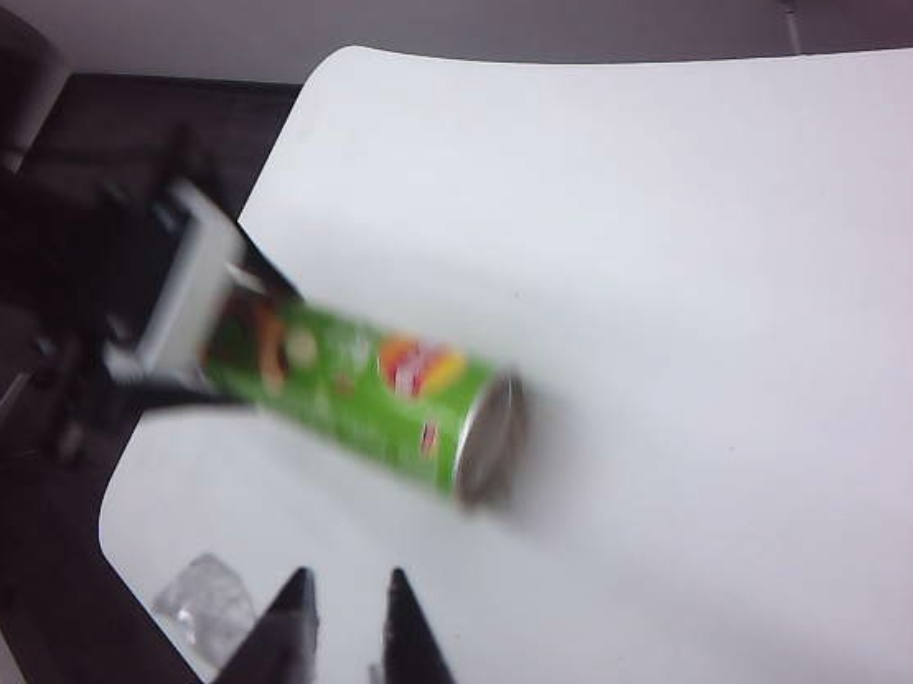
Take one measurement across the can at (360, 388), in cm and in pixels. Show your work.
Physical size ~ 5.4 cm
Edge pixels: (337, 440), (387, 332)
Apparent size = sqrt((387 - 337)**2 + (440 - 332)**2) = 119 px
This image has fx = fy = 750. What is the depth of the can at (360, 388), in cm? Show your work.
Distance = focal length * physical size / apparent size = 750 * 5.4 / 119 = 34.0 cm
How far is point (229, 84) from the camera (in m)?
2.33
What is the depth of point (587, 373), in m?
0.38
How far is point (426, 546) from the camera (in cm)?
40.2
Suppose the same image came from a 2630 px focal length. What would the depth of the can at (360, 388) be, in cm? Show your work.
Distance = focal length * physical size / apparent size = 2630 * 5.4 / 119 = 119.3 cm
